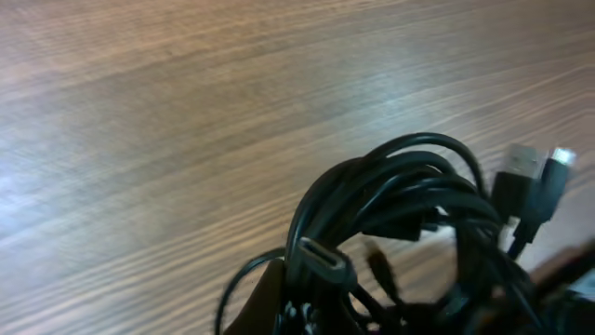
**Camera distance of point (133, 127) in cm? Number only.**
21.1

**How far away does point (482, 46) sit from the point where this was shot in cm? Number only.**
31.0

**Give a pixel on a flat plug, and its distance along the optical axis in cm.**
(323, 261), 8.0 centimeters

